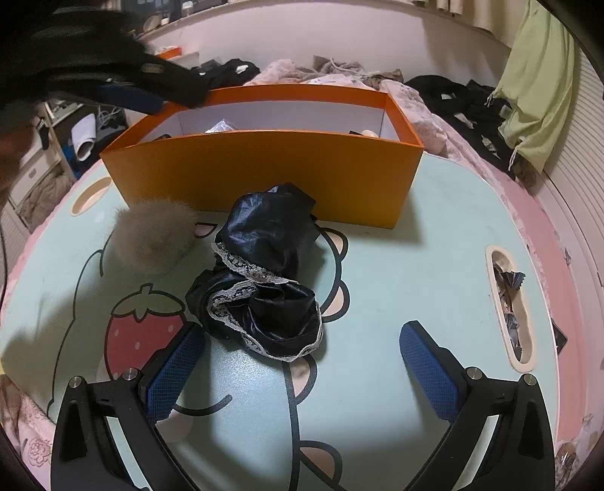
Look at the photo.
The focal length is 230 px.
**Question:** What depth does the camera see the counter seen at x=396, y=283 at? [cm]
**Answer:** Approx. 12.9cm.

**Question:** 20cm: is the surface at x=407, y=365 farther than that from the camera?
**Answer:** No.

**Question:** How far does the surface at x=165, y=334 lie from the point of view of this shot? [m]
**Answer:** Approx. 0.110m.

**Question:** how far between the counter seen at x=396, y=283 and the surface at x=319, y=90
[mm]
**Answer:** Approx. 188mm.

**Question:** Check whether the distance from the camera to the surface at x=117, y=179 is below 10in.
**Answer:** Yes.

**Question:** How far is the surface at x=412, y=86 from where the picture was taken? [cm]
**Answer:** Approx. 79.3cm.

